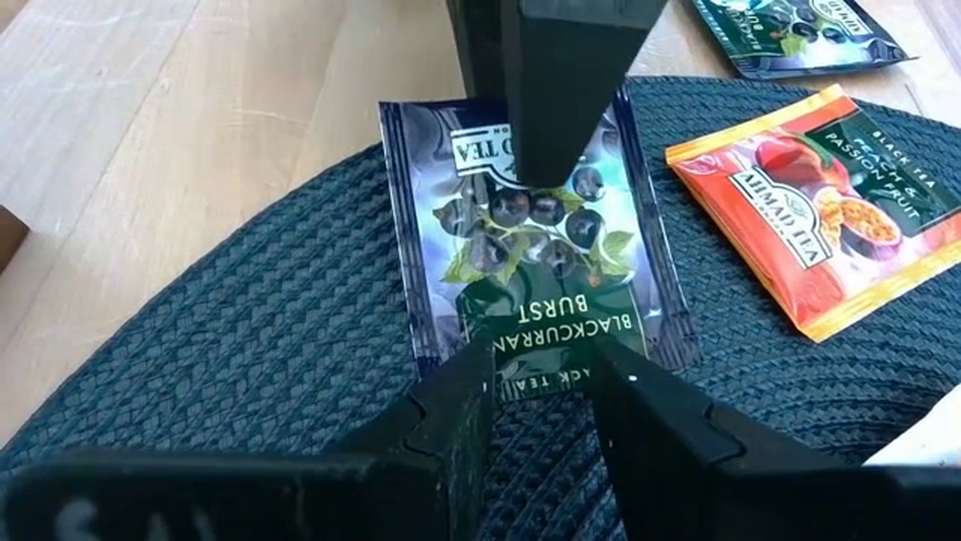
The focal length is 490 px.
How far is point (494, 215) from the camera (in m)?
0.111
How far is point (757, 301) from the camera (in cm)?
11.7
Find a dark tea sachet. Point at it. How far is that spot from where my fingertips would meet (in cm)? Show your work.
Where the fingertips would meet: pixel (529, 360), depth ≈ 11.0 cm
Dark tea sachet: pixel (538, 268), depth ≈ 10.7 cm
Ahead = object depth − fingertip depth = 10.7 − 11.0 = -0.3 cm
Right of the fingertips ≈ 0.2 cm
Down from the fingertips ≈ -2.1 cm
Distance = √(ahead² + right² + down²) = √((-0.3)² + 0.2² + (-2.1)²) = 2.1 cm
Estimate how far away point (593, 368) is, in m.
0.094
